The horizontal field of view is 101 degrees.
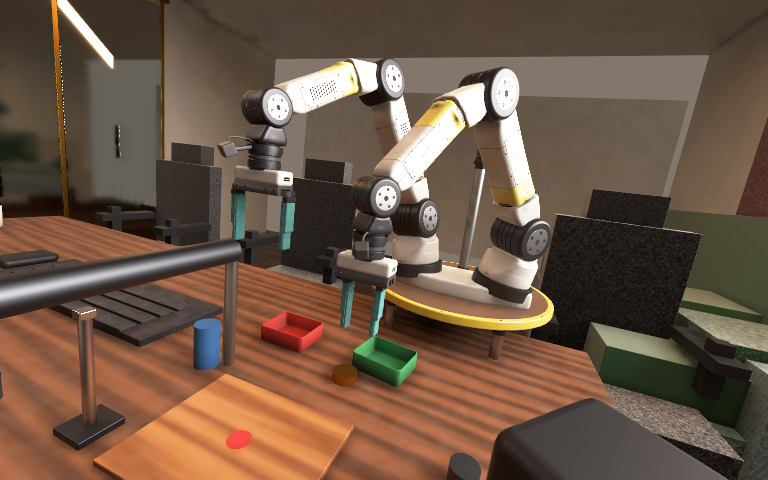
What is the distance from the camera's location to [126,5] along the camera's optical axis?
271.7 centimetres

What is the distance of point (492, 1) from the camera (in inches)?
108.54

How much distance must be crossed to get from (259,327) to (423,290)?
0.461m

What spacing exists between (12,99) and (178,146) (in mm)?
1322

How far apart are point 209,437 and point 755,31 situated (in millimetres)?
4307

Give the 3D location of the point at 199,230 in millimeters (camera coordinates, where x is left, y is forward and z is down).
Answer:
(1102, 1897, -57)

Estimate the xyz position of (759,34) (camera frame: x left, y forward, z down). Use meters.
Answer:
(-2.940, 2.486, -1.609)

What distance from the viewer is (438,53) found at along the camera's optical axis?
13.022 feet

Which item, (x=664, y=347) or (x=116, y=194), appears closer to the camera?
(x=664, y=347)

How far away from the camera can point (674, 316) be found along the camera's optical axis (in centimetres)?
121.9

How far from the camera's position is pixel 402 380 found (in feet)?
2.211

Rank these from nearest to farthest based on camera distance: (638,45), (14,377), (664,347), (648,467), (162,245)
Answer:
(648,467) → (14,377) → (664,347) → (162,245) → (638,45)

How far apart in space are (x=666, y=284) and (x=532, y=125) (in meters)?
4.760

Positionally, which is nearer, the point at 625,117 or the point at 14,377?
the point at 14,377

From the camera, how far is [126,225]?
3027 millimetres

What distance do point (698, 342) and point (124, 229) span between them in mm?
4049

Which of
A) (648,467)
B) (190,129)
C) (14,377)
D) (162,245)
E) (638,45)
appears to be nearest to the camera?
(648,467)

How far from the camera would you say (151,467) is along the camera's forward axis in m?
0.420

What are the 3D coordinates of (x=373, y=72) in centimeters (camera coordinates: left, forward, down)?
(2.6, 77.5, -40.9)

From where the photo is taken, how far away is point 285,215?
0.625 metres

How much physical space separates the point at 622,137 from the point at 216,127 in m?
5.872

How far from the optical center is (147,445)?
450 millimetres

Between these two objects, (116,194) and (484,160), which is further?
(116,194)
